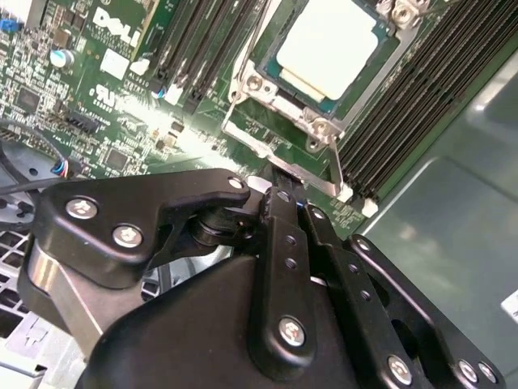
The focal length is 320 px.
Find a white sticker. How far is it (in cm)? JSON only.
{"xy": [114, 64], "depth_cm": 18.0}
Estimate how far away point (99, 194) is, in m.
0.076
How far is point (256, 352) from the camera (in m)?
0.060
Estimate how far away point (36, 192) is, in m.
0.204
